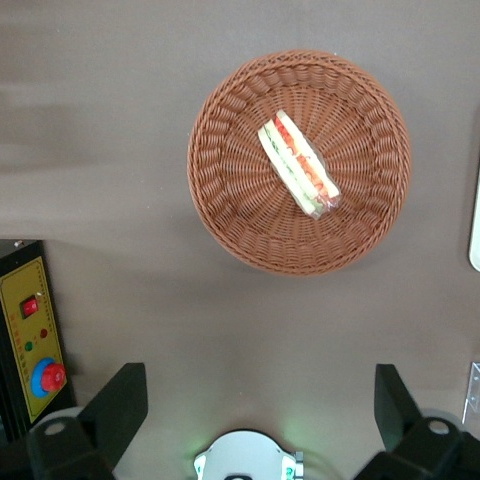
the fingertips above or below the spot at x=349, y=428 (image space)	Above
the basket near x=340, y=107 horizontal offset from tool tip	79 millimetres right
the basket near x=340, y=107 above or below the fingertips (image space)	Above
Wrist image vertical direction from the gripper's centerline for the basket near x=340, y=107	Up
